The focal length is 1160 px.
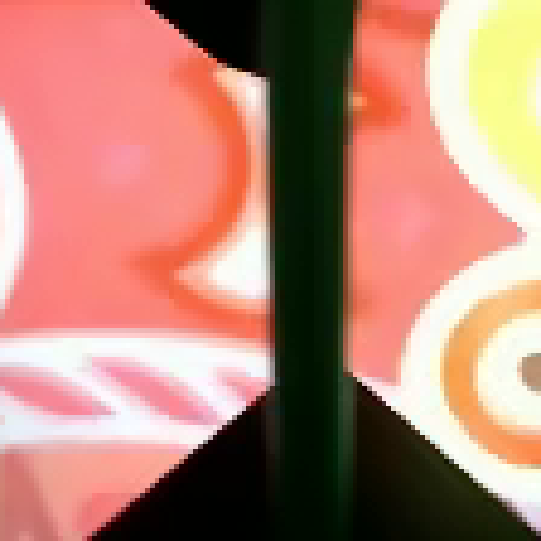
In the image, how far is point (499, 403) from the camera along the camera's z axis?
38.0cm

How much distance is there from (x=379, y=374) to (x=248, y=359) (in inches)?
1.69

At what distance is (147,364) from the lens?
38.6cm

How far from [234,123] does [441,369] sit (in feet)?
0.343

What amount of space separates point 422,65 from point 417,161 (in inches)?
1.20

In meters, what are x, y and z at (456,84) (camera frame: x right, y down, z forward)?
(0.059, -0.059, 0.365)

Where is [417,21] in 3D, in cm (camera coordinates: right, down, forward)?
(4.6, -7.8, 36.3)

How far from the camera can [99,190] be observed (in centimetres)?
37.6

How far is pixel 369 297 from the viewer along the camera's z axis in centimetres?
37.7

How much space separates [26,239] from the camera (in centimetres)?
38.3

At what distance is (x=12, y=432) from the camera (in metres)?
0.394

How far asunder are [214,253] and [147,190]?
0.030 m

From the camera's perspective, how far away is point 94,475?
1.292 ft

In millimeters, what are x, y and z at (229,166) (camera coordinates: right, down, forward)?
(-13, -33, 372)

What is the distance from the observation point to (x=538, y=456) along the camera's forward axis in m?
0.382

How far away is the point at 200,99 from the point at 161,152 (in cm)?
2.1

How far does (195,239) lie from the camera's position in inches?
14.86

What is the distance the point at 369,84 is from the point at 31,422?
0.159 meters
